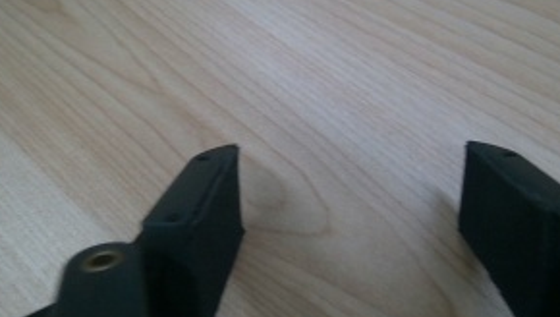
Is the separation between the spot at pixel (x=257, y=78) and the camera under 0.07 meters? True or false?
false
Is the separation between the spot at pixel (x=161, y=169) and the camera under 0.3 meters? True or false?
true
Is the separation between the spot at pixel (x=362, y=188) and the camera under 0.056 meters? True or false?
false
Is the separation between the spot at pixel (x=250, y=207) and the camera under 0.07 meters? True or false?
false
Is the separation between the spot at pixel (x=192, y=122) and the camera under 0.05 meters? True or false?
false
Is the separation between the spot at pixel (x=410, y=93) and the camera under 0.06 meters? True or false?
false
